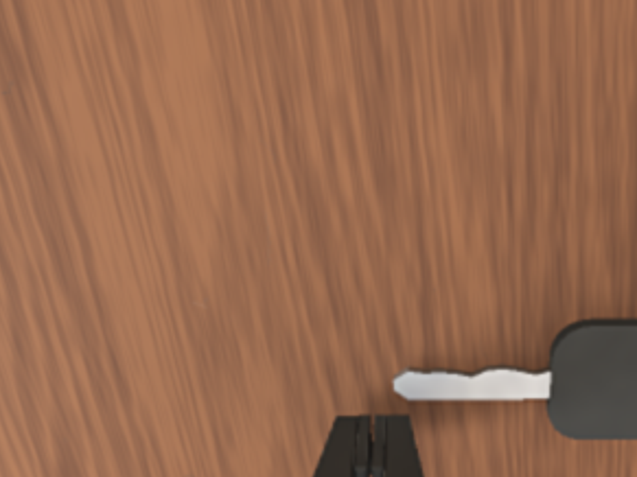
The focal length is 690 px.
Question: Is the separation between the key and the tool tip below 0.06m? Write 1 for yes and 0 for no.
Answer: 1

